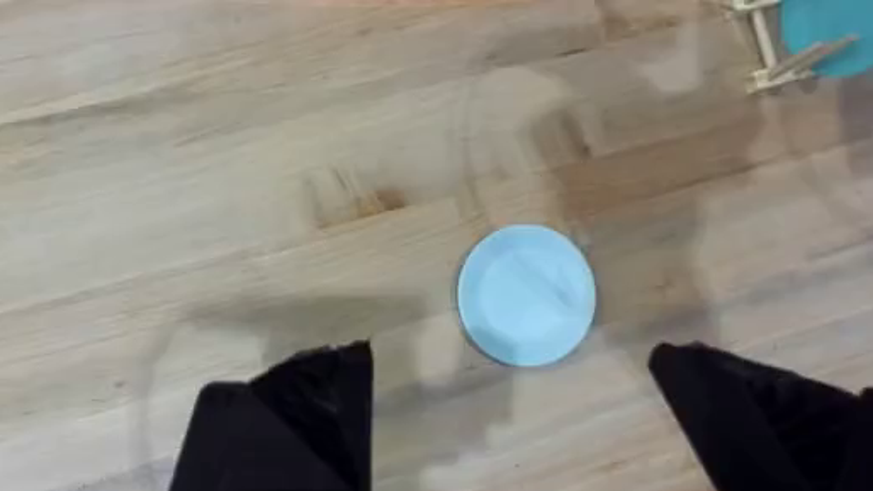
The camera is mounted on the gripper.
Operator: Looking at the picture, what's the actual width of the blue plate at <525, 287>? Measure in inches. Tell me briefly.
Robot: Probably around 4.5 inches.
Operator: Find the distance between the blue plate at <525, 287> and the camera. Measure in inches. Tell me briefly.
Robot: Estimated at 19.8 inches.
